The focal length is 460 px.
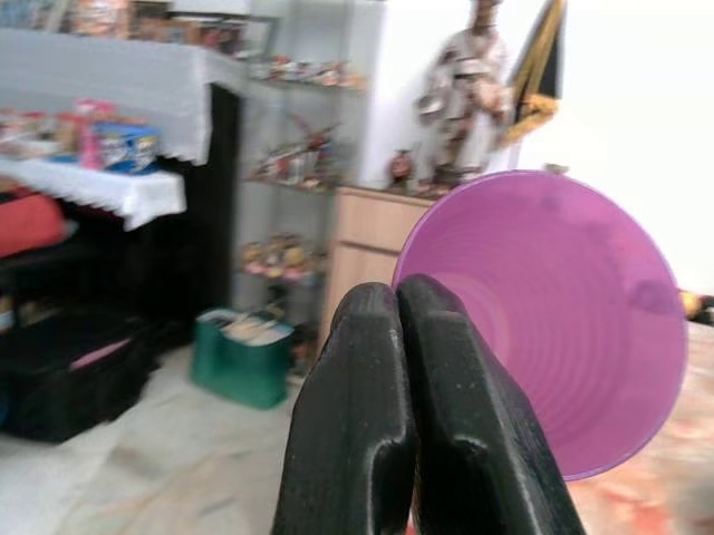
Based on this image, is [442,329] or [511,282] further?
[511,282]

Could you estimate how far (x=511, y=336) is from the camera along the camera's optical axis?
15.8 cm

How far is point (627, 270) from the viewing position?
13.1 centimetres

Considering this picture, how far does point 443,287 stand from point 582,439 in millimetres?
66

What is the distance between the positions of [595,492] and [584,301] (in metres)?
0.382

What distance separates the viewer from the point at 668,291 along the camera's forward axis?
121 mm

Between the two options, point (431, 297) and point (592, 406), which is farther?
point (592, 406)

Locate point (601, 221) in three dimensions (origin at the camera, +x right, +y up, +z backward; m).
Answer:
(0.069, 0.015, -0.129)

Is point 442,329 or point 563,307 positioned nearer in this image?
point 442,329

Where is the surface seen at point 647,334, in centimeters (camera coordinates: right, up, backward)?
(8.0, -1.7, -12.5)

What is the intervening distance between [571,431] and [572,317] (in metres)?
0.037

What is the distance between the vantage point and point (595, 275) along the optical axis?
139mm

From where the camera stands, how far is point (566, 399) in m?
0.137

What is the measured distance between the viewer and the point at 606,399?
0.416ft

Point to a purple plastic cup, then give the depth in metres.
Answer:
[558,323], 0.148 metres

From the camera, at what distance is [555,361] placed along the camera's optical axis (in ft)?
0.481

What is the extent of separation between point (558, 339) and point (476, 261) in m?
0.036

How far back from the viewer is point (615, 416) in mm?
121
